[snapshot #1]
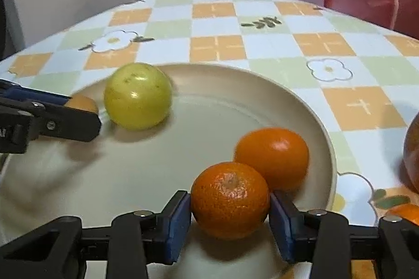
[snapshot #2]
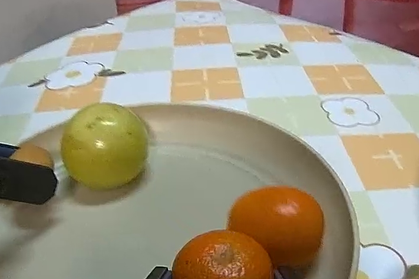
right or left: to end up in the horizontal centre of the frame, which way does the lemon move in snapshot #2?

Right.

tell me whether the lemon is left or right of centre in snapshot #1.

Left.

